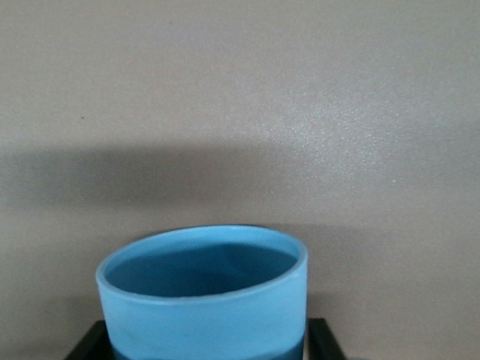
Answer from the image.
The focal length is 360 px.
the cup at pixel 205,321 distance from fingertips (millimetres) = 58
